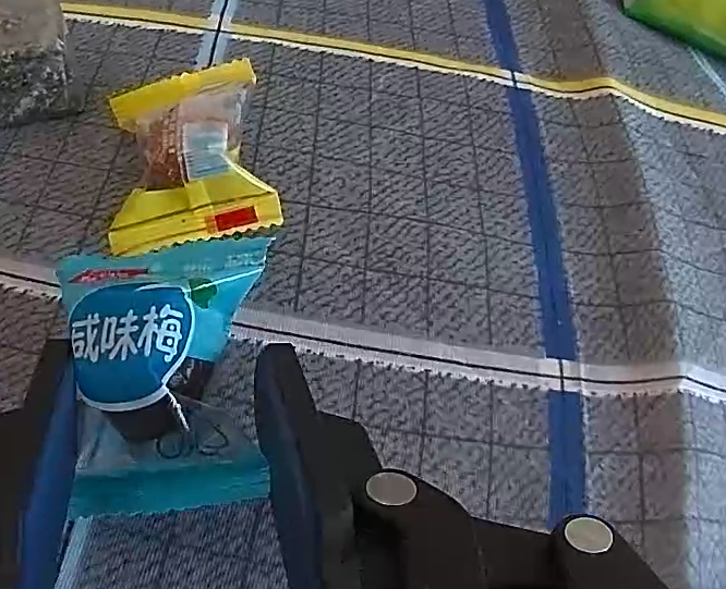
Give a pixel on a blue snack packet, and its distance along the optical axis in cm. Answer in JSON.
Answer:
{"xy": [147, 354], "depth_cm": 10.2}

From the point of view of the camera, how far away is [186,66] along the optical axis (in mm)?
201

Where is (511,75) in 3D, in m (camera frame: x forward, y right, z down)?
(0.225, 0.055, -0.074)

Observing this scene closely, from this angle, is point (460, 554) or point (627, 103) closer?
point (460, 554)

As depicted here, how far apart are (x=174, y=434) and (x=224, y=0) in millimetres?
174

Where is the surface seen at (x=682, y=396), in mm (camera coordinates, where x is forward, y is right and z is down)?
(160, 85, 29)

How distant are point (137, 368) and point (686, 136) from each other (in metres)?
0.209

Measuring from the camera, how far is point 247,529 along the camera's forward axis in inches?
5.15

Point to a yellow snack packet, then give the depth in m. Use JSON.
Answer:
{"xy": [191, 158], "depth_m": 0.154}

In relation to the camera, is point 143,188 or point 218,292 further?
point 143,188

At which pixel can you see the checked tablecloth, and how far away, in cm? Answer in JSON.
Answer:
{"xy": [382, 103], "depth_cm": 20.6}

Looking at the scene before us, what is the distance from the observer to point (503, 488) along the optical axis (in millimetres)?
146

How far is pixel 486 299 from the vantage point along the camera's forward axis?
0.172 m

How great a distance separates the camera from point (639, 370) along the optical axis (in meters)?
0.165

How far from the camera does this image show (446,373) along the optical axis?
0.159 meters

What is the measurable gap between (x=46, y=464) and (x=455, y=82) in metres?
0.182

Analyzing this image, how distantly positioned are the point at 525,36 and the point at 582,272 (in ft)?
0.351

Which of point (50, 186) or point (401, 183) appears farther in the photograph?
point (401, 183)

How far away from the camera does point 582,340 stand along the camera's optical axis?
170 mm

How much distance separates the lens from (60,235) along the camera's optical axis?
0.518 ft
